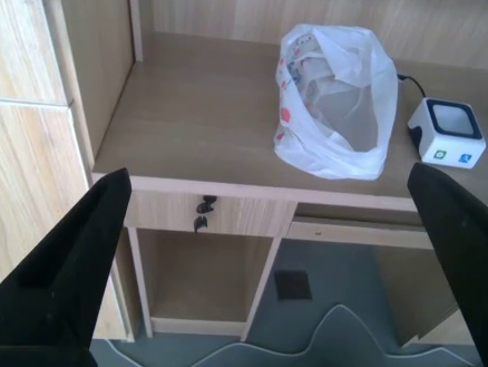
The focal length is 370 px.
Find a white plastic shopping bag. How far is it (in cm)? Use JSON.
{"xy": [334, 98], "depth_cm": 64.6}
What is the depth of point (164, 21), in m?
0.749
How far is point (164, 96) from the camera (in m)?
0.627
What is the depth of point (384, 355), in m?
1.012
